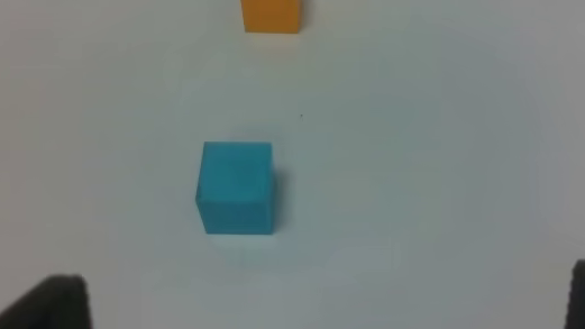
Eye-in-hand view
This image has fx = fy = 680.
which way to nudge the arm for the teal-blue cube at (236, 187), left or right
left
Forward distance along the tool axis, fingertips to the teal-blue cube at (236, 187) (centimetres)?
23.6
